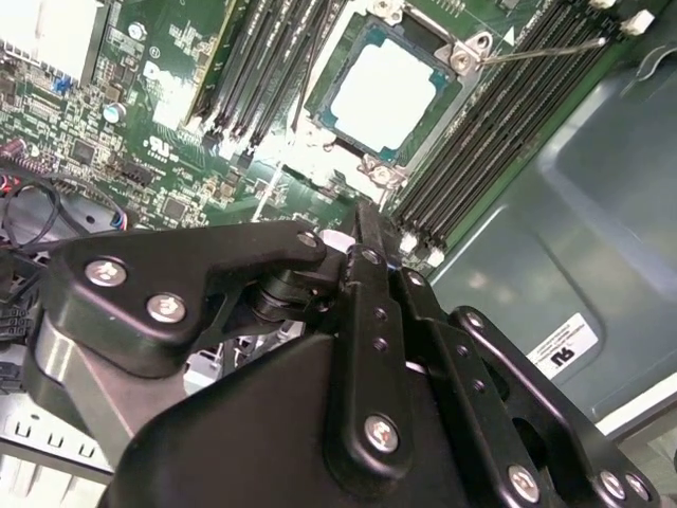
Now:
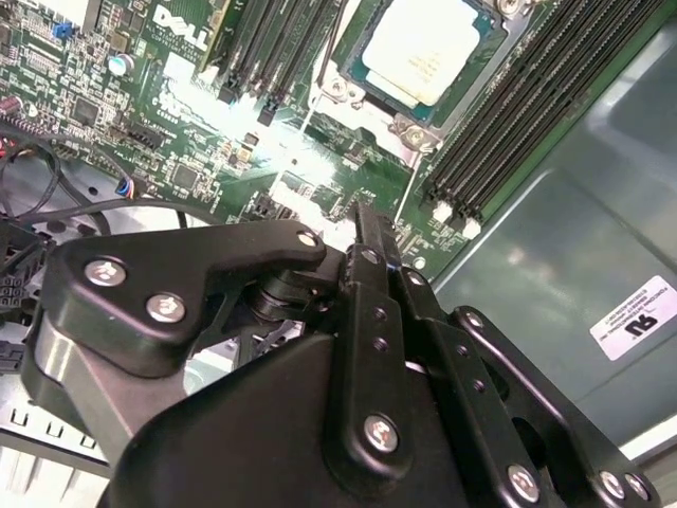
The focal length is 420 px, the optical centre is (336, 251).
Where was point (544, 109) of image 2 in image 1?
[498, 151]
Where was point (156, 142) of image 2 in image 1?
[146, 179]
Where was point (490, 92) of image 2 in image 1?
[449, 136]
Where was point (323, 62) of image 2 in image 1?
[296, 111]
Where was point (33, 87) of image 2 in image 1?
[35, 130]
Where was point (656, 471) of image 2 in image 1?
hidden
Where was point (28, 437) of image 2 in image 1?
[29, 447]
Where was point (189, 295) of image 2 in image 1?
on the gripper
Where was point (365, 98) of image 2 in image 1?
[335, 142]
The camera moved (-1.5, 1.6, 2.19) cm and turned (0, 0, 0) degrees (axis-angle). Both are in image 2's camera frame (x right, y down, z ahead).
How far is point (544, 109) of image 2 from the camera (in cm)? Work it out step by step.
Match in image 1: (498, 151)
Lens distortion: small
Corrected for the turn = (498, 151) rotated by (0, 0, 0) degrees = (498, 151)
Parallax in x = 498 - 544 = -46 px
Pixels from centre = 498 - 336 = 162 px
Depth = (focal length * move right - pixels from centre * move ahead) / parallax = (420 * (-1.5) - 162 * 2.19) / (-46) = (-630 - 354.78) / (-46) = -984.78 / (-46) = 21.4 cm
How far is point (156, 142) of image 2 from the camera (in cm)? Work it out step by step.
Match in image 1: (146, 179)
Lens distortion: small
Corrected for the turn = (146, 179) rotated by (0, 0, 0) degrees = (146, 179)
Parallax in y = 179 - 142 = 37 px
Pixels from centre = 179 - 251 = -72 px
Depth = (focal length * move down - pixels from centre * move ahead) / parallax = (420 * 1.6 - (-72) * 2.19) / 37 = (672 - (-157.68)) / 37 = 829.68 / 37 = 22.4 cm
